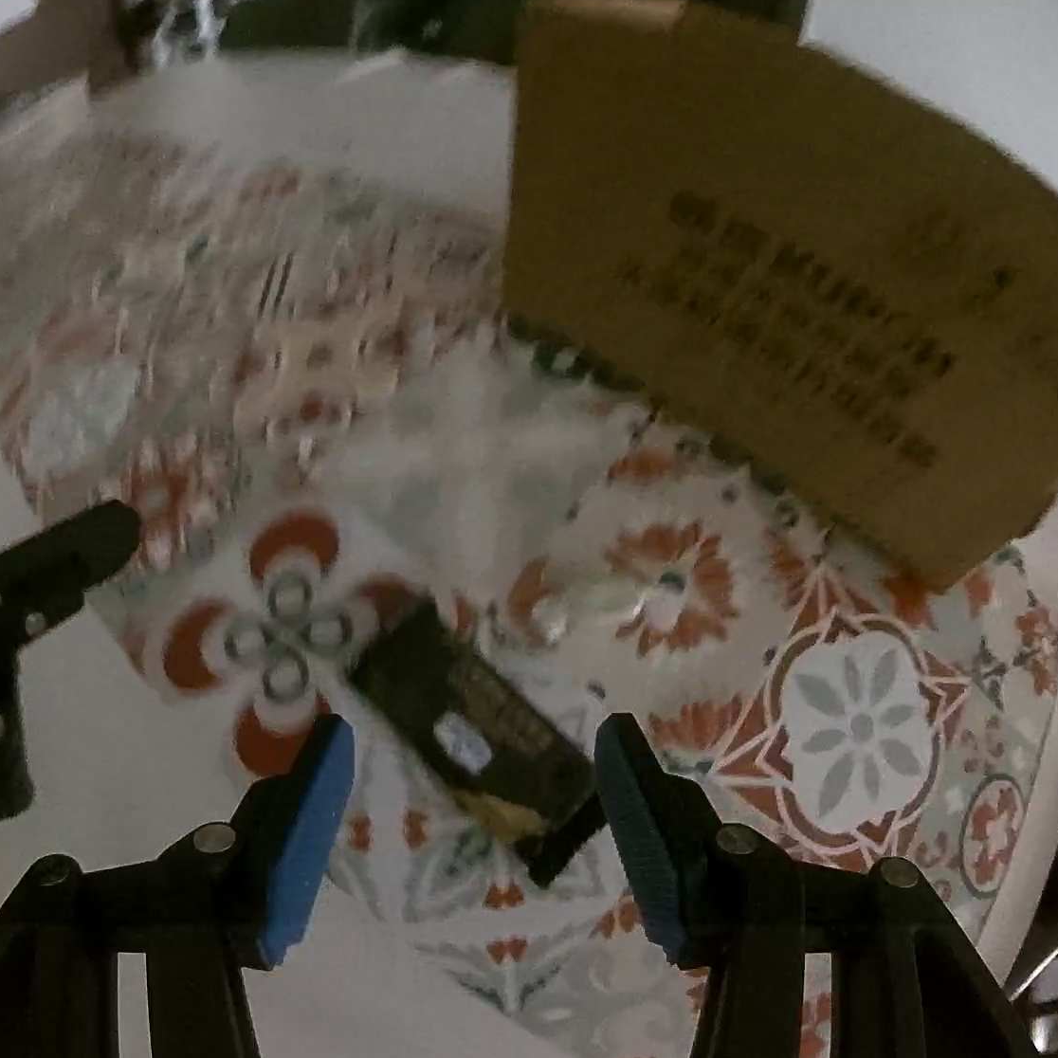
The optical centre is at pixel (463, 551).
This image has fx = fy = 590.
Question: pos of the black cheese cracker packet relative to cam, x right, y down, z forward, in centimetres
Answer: 1.0, 5.8, 16.3

